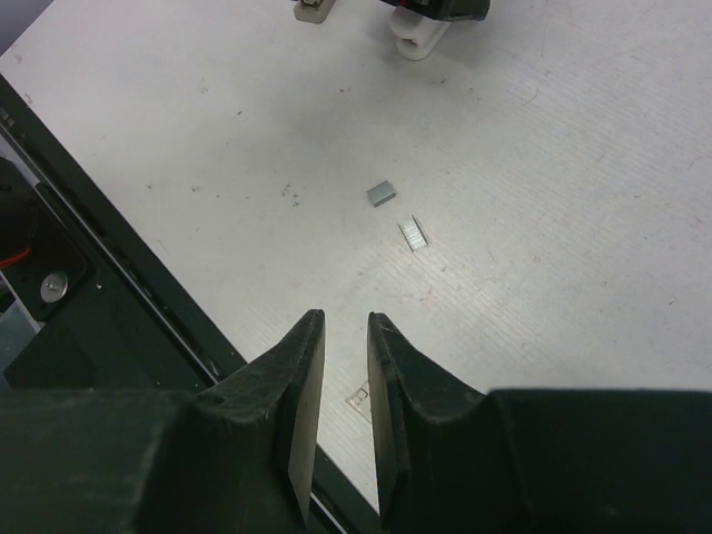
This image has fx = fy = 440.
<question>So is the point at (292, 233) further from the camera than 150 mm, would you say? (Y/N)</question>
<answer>Y</answer>
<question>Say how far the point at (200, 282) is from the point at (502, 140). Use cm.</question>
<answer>26.1 cm</answer>
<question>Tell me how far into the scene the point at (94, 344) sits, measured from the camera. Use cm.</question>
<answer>37.0 cm</answer>
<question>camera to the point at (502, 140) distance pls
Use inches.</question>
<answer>12.7 in</answer>
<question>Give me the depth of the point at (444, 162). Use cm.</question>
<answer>33.0 cm</answer>
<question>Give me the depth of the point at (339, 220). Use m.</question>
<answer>0.340 m</answer>
